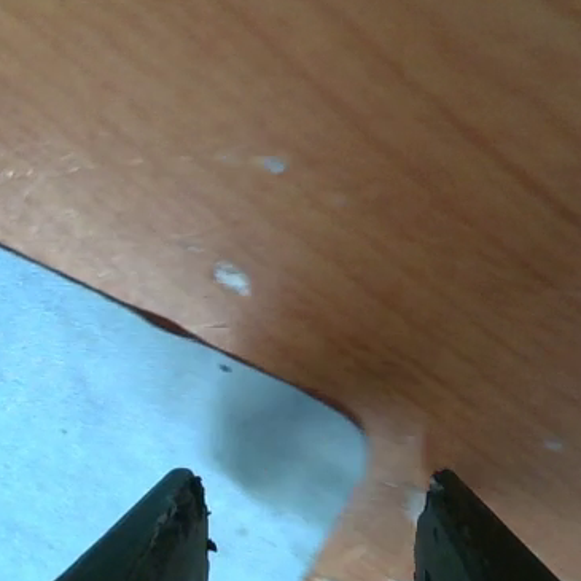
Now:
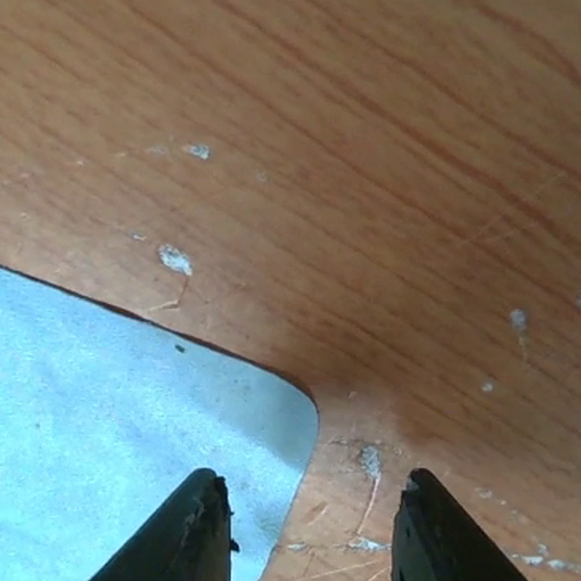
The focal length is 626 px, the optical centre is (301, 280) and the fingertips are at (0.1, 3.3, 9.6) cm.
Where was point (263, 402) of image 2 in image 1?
[309, 433]
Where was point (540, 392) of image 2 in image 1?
out of view
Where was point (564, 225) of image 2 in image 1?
out of view
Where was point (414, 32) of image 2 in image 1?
[531, 59]
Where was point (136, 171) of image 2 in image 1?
[199, 178]
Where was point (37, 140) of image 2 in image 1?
[92, 133]
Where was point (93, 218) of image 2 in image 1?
[145, 224]
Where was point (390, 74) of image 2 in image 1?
[498, 103]
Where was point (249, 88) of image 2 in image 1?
[336, 101]
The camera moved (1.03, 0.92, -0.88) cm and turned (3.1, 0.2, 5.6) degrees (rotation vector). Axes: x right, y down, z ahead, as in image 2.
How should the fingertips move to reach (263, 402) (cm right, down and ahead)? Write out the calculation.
Same point in image 1: (309, 433)
Lens distortion: small
With the camera's turn undone = (309, 433) rotated by (-3.1, -0.2, -5.6) degrees = (324, 468)
Parallax in y = 468 - 402 = 66 px
Pixels from centre = 468 - 280 = 188 px
Depth = (focal length · move down - pixels from centre · move ahead) / parallax = (626 · 0.92 - 188 · (-0.88)) / 66 = (575.92 - (-165.44)) / 66 = 741.36 / 66 = 11.2 cm
Right of the camera = (x - centre x) · depth / focal length = (263 - 301) · 11.2 / 626 = -0.7 cm
Down from the camera = (y - centre y) · depth / focal length = (402 - 280) · 11.2 / 626 = 2.2 cm
From the fingertips = (right, down, depth) - fingertips = (-0.7, 2.2, 11.2) - (0.1, 3.3, 9.6) = (-0.8, -1.1, 1.6) cm
Between the fingers? no
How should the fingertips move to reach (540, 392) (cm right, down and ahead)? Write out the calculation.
Same point in image 1: out of view, so can't triangulate
Depth by eye ≈ 10.3 cm
Right of the camera = (x - centre x) · depth / focal length = (540 - 301) · 10.3 / 626 = 3.9 cm
Down from the camera = (y - centre y) · depth / focal length = (392 - 280) · 10.3 / 626 = 1.8 cm
From the fingertips = (right, down, depth) - fingertips = (3.9, 1.8, 10.3) - (0.1, 3.3, 9.6) = (3.8, -1.5, 0.7) cm
Between the fingers? maybe
